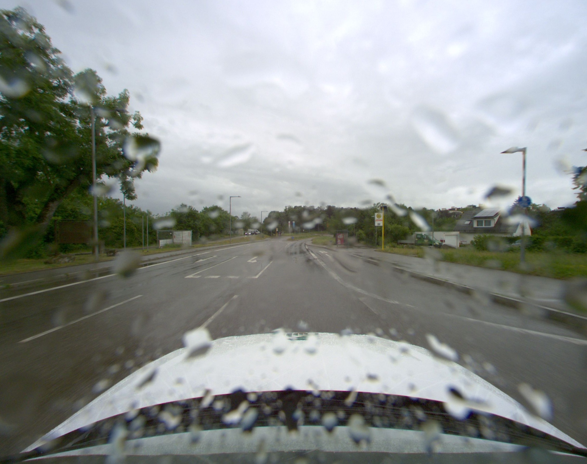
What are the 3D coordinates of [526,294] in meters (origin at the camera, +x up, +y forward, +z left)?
(-1.29, 5.14, -4.82)

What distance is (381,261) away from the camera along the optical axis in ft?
43.3

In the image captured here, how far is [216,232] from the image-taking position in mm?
64554

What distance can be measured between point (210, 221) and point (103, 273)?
49474 millimetres

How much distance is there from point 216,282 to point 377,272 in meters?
6.01

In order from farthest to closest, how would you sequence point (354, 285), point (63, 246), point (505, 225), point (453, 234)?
1. point (505, 225)
2. point (453, 234)
3. point (63, 246)
4. point (354, 285)

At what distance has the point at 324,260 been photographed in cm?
1511

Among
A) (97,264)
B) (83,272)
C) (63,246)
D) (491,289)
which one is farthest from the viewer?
(63,246)

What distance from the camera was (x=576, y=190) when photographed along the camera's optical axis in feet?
49.4

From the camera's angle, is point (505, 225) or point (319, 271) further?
point (505, 225)

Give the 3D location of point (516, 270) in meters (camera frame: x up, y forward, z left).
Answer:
(-1.34, 8.82, -7.91)

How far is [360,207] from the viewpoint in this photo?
59.0 m

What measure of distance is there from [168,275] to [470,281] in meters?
9.88

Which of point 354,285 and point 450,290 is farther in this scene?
point 354,285

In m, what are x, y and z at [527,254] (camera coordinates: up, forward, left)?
(-0.86, 9.43, -8.85)

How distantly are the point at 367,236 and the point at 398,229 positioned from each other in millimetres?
6708

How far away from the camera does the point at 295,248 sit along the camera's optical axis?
231 ft

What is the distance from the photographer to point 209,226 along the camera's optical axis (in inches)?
2294

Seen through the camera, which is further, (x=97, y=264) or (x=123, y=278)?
(x=97, y=264)

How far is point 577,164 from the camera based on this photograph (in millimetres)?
13026

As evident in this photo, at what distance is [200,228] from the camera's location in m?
49.4

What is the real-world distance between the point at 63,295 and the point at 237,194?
39.1 metres

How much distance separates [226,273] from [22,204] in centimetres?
1394
